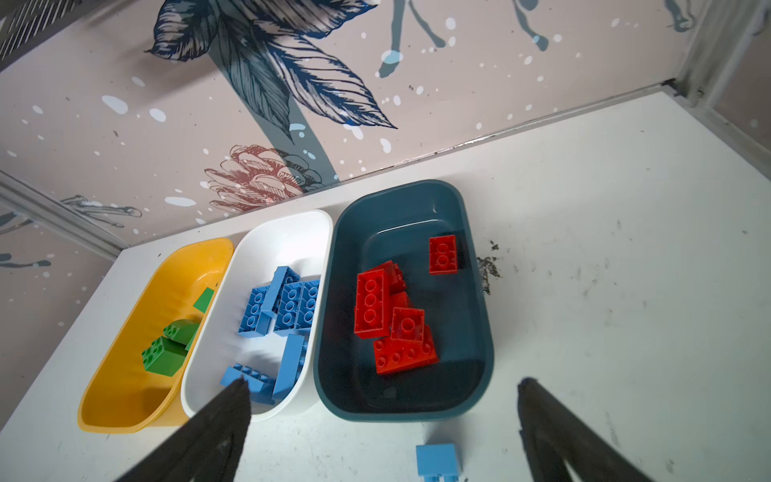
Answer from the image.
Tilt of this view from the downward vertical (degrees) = 41
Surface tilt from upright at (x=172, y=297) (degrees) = 6
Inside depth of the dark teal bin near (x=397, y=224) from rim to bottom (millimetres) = 63
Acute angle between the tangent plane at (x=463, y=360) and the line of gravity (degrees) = 86
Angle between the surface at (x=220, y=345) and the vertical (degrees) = 7
